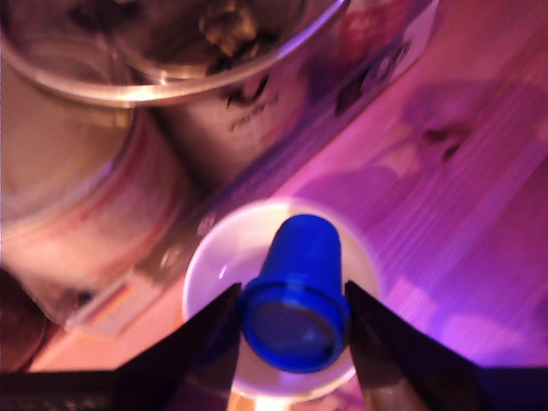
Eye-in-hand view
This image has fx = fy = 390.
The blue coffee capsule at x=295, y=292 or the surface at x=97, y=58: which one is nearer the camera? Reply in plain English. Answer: Of the blue coffee capsule at x=295, y=292 and the surface at x=97, y=58, the one in front from the camera's view is the blue coffee capsule at x=295, y=292.
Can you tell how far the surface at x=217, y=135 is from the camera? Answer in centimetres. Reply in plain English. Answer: Relative to the camera, the surface at x=217, y=135 sits at a depth of 19.7 cm.
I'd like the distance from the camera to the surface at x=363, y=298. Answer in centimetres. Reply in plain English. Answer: The camera sees the surface at x=363, y=298 at a depth of 11.4 cm.
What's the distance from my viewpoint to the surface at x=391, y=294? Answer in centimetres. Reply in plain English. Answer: The camera is separated from the surface at x=391, y=294 by 23.3 cm.
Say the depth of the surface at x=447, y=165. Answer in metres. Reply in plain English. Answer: The surface at x=447, y=165 has a depth from the camera of 0.267 m.
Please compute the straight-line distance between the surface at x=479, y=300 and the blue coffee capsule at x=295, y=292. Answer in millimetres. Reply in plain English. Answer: A string stretched from the surface at x=479, y=300 to the blue coffee capsule at x=295, y=292 would measure 175 mm.
